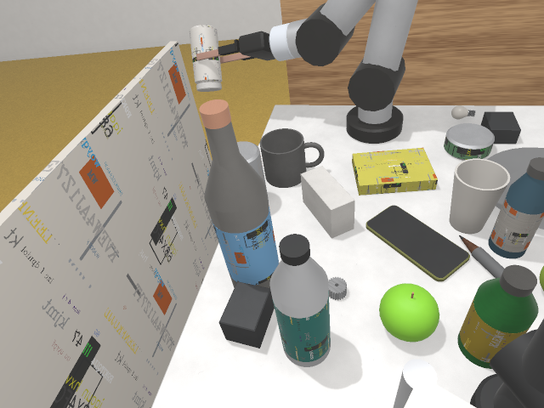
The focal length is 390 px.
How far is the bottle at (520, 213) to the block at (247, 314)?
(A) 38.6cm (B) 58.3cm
(A) 38.6cm

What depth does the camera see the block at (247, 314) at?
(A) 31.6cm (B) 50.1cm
(B) 50.1cm

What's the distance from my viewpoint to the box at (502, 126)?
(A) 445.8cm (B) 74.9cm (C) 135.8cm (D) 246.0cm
(B) 74.9cm

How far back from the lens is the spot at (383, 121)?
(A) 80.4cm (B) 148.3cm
(A) 80.4cm

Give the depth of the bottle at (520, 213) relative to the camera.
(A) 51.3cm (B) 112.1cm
(A) 51.3cm

